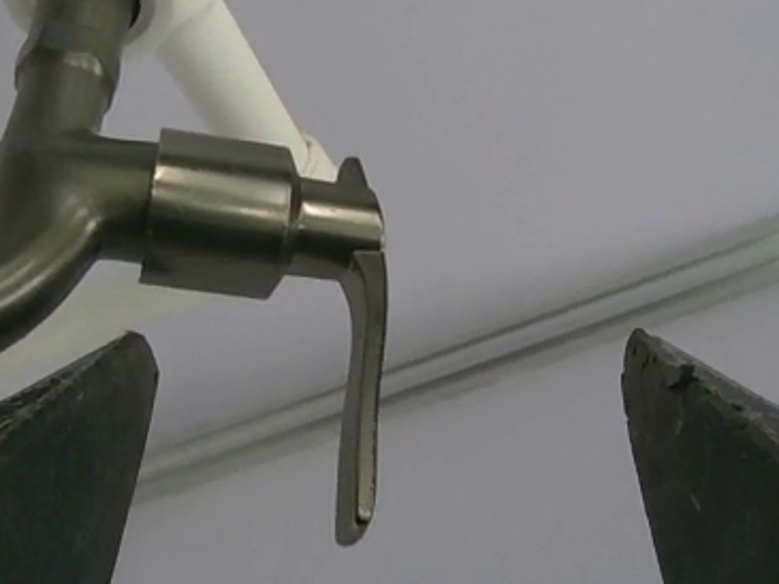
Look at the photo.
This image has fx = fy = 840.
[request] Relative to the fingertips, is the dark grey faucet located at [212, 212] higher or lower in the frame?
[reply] higher
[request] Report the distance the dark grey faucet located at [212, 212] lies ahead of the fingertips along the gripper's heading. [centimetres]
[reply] 2.2 centimetres
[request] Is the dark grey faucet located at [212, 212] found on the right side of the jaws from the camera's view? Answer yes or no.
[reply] no
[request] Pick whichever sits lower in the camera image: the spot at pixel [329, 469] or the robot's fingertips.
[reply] the spot at pixel [329, 469]
